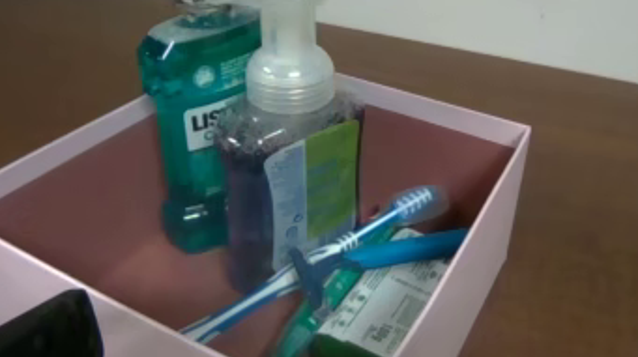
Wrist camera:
Which way is the green mouthwash bottle seen at x=189, y=113 from the fingertips, left or right, and how far, in mm? Use a full sentence. -> Compared with the fingertips, the green mouthwash bottle seen at x=189, y=113 sits off to the side by 104 mm to the left.
How far must the jaws travel forward to reach the level of the green mouthwash bottle seen at x=189, y=113, in mm? Use a full sentence. -> The approach-axis offset between the TCP and the green mouthwash bottle seen at x=189, y=113 is 206 mm.
How far left/right must the TCP travel to sit in line with the green-white packet seen at x=382, y=316, in mm? Use a full sentence. -> The TCP must translate sideways to align with the green-white packet seen at x=382, y=316, by 5 mm to the left.
How far forward until the jaws are level with the green-white packet seen at x=382, y=316, in mm? Use a full sentence. -> The forward distance from the fingertips along the gripper's pointing direction to the green-white packet seen at x=382, y=316 is 147 mm.
